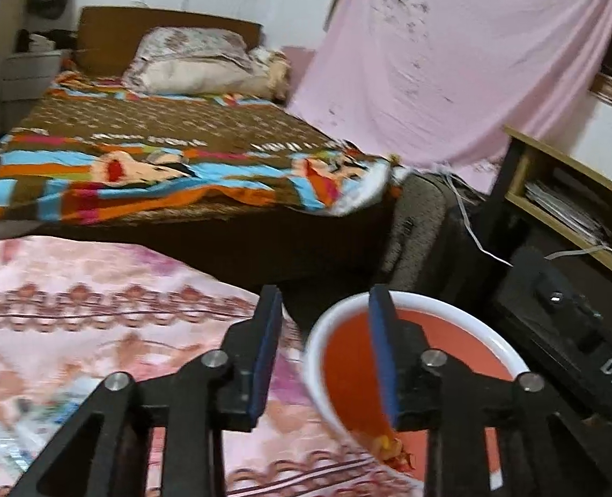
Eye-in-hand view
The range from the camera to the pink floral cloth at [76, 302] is 20.8 centimeters.
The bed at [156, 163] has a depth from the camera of 77.6 centimeters.
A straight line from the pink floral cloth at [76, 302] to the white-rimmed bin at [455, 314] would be 42.2 centimeters long.
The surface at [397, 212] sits 87.9 centimeters from the camera.
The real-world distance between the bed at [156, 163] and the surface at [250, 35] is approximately 190.9 centimeters.
